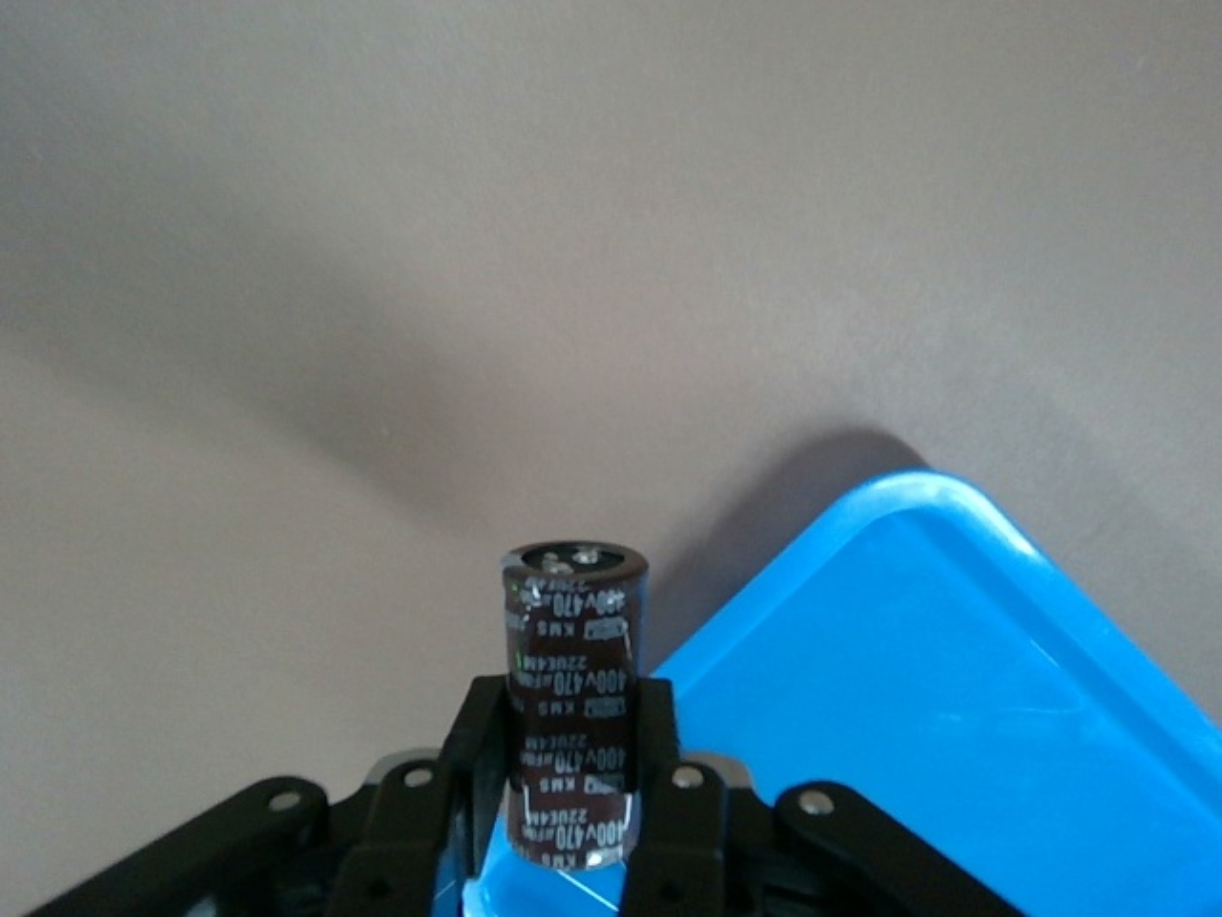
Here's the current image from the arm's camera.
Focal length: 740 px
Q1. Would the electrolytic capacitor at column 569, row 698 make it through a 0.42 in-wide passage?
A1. No

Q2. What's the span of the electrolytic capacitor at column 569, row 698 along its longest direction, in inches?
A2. 2.6 in

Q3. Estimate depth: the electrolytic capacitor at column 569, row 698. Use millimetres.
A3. 140 mm

